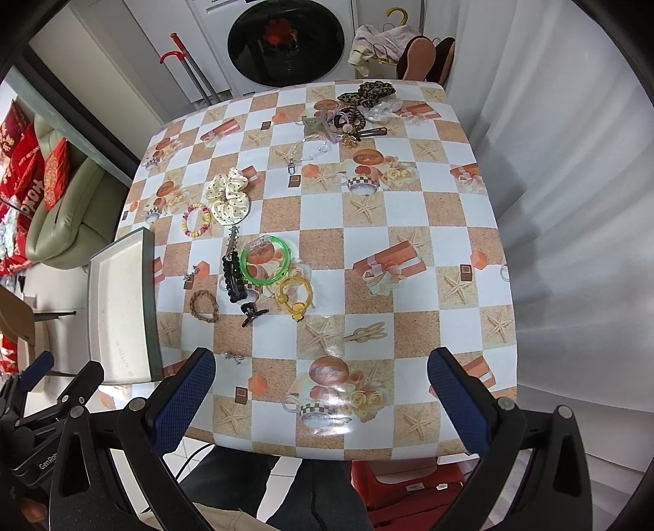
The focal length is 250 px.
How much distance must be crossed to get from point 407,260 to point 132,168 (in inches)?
52.54

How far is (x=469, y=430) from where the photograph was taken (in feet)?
0.21

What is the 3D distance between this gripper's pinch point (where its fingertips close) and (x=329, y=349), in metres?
0.22

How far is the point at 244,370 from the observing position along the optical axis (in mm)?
345

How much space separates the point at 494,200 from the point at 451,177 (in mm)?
380

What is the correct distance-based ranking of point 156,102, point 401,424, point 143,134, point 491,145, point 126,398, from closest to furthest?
1. point 401,424
2. point 126,398
3. point 491,145
4. point 156,102
5. point 143,134

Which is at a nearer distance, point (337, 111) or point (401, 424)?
point (401, 424)

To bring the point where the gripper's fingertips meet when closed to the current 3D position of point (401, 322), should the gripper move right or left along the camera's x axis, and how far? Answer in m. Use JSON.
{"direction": "right", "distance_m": 0.110}

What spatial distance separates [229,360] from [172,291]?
0.17m

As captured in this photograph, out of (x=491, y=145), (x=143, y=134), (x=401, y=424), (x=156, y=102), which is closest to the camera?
(x=401, y=424)

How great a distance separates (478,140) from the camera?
55.8cm

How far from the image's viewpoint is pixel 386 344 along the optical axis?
32.8 centimetres

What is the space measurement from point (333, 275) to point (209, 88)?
39.00 inches

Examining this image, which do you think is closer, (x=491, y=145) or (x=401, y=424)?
(x=401, y=424)

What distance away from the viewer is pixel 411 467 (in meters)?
0.74

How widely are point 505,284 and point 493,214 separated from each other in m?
0.13

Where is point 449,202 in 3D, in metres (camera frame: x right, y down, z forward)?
(0.214, -0.126, 0.366)

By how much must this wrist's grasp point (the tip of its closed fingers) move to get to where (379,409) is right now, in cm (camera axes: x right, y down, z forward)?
(7.9, 14.1, 17.5)

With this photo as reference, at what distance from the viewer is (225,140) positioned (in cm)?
46.7

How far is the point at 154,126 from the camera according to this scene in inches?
30.51

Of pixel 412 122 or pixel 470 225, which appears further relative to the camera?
pixel 412 122

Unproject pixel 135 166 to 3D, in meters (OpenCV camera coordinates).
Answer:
(-0.949, -0.574, 0.934)

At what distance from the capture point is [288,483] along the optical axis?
77.6 cm

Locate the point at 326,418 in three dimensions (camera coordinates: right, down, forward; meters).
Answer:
(0.009, 0.192, 0.310)

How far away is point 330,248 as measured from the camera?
0.37 m

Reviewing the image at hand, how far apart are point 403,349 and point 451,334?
75 mm

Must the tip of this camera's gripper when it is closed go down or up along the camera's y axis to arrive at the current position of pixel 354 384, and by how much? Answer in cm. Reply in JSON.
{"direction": "down", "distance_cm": 10.7}
